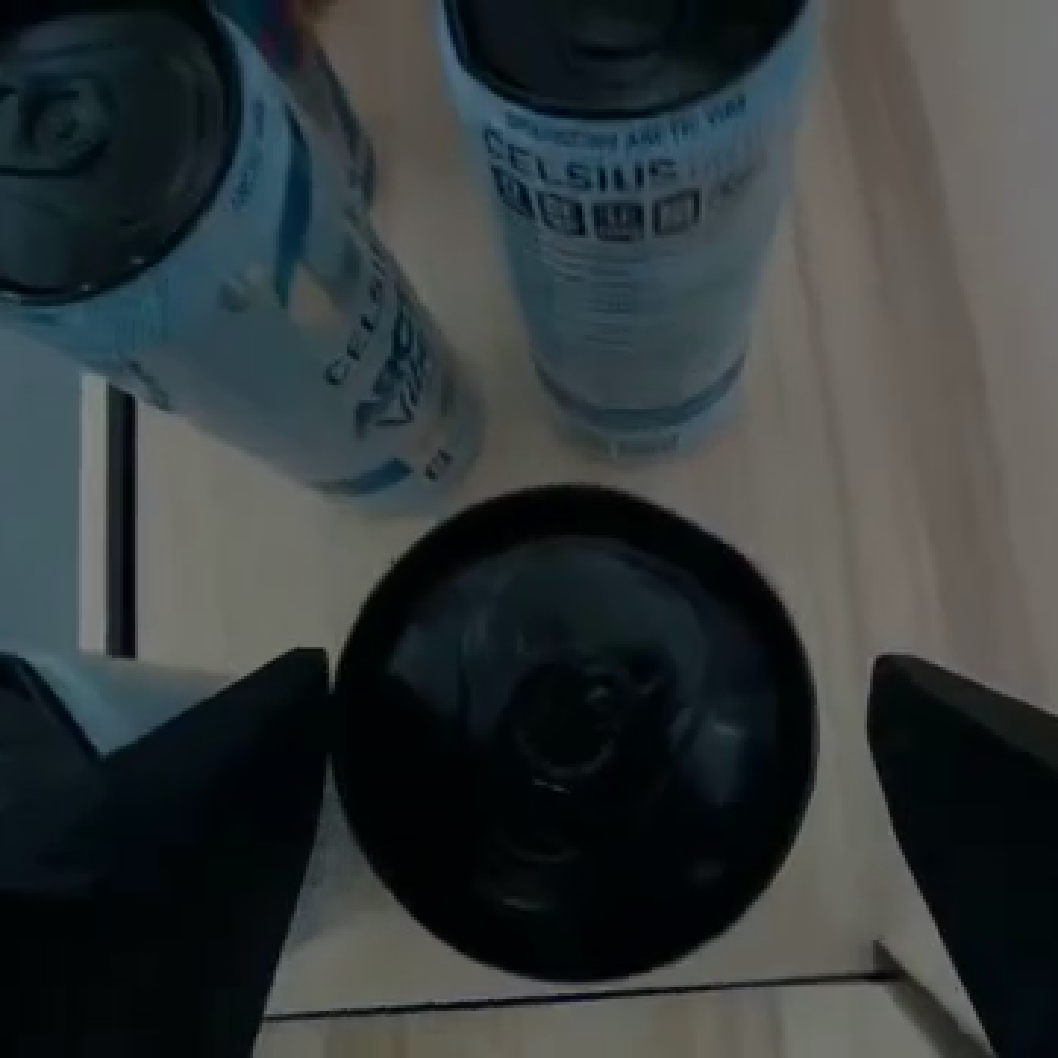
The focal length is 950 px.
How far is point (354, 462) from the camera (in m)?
0.219
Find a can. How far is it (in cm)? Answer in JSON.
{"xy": [127, 195], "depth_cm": 13.3}
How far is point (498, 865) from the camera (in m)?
0.101
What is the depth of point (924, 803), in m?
0.097
